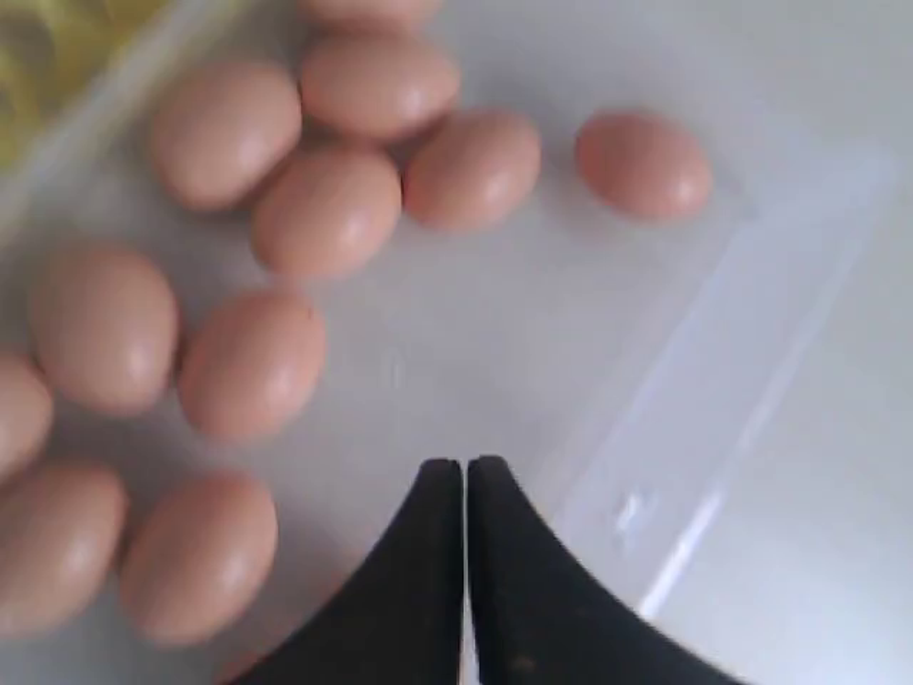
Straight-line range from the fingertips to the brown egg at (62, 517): 14.6 cm.
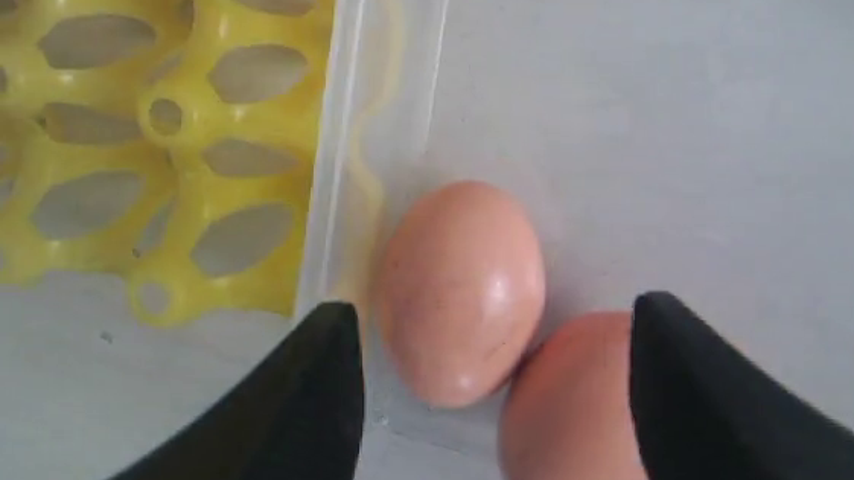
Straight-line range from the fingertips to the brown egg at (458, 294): 5.9 cm.
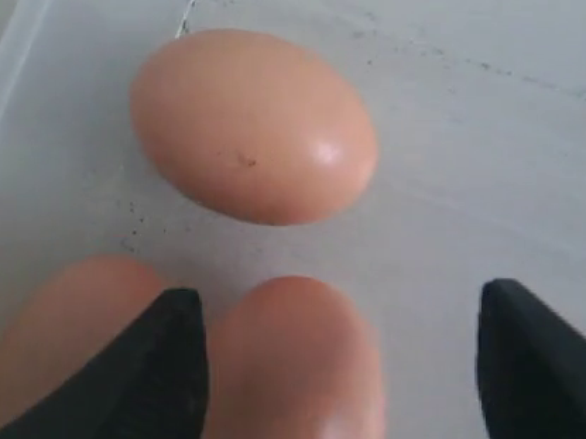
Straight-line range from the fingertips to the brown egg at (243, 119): 5.1 cm.
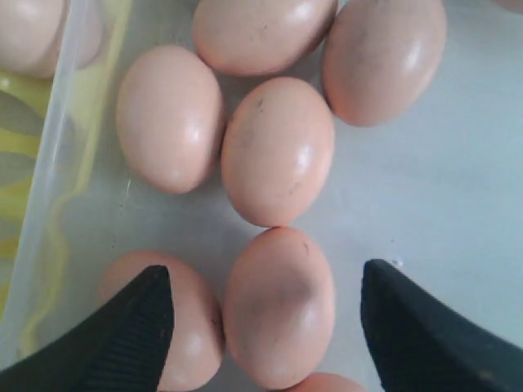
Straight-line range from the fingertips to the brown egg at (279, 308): 1.8 cm.
